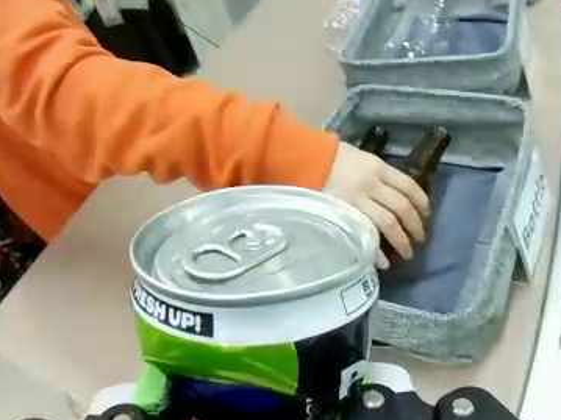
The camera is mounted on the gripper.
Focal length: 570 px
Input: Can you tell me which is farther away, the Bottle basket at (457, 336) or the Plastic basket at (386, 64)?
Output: The Plastic basket
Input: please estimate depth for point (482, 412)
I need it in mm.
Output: 94 mm
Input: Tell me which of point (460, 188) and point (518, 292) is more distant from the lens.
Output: Point (460, 188)
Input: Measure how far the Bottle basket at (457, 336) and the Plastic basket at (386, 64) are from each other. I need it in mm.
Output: 349 mm
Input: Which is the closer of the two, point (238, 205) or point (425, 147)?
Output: Point (238, 205)
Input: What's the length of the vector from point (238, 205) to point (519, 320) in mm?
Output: 445 mm
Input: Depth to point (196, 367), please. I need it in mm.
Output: 107 mm
